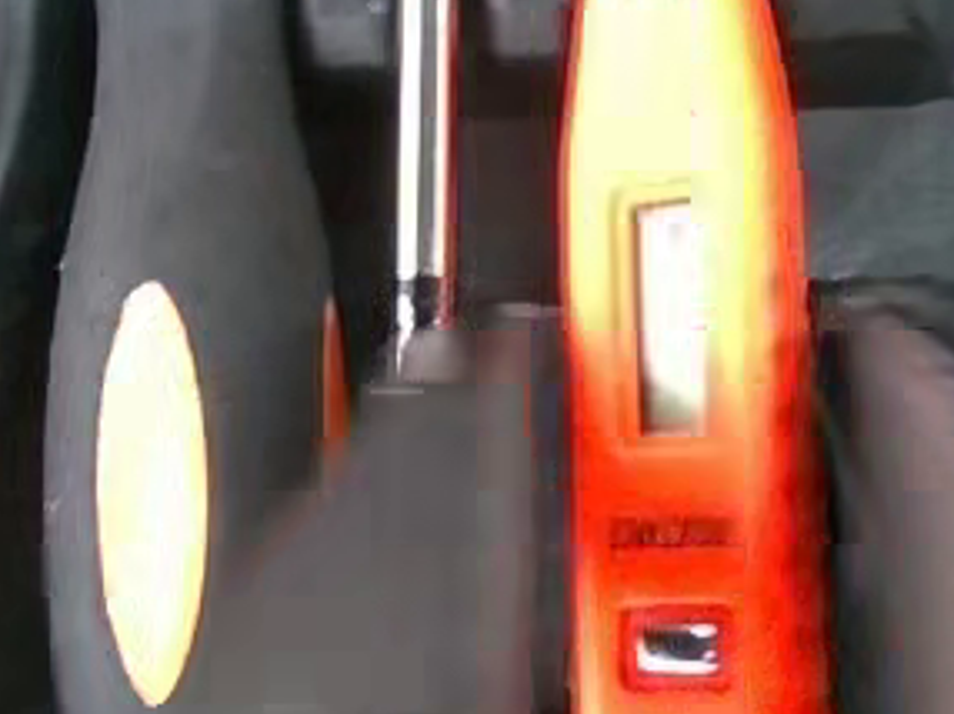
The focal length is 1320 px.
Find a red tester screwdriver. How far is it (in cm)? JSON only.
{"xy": [682, 315], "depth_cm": 9.2}
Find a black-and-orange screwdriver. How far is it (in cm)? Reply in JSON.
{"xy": [165, 315], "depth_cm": 9.8}
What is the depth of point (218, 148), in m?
0.104
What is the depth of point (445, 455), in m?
0.080
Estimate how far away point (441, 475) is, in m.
0.078
